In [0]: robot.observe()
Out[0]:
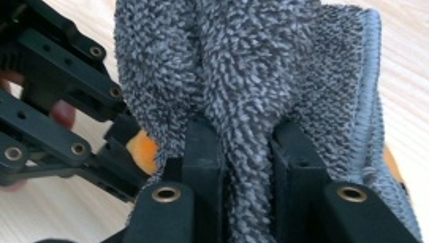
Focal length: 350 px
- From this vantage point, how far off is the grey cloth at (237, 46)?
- 89mm
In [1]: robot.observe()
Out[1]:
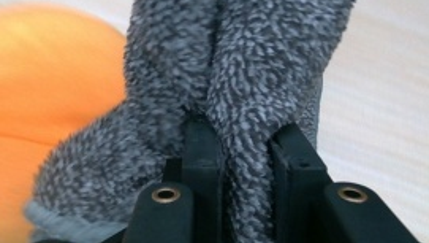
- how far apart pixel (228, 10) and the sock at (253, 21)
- 8mm
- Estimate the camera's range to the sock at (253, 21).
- 86mm
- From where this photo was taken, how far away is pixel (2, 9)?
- 287mm
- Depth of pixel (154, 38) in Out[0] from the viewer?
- 95mm
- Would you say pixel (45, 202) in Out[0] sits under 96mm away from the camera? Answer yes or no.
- No
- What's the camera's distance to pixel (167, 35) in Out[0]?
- 95mm
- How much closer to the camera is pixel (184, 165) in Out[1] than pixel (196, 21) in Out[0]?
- 22mm
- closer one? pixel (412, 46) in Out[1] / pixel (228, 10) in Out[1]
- Pixel (228, 10) in Out[1]
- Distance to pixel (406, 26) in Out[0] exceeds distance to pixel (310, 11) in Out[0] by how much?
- 216mm
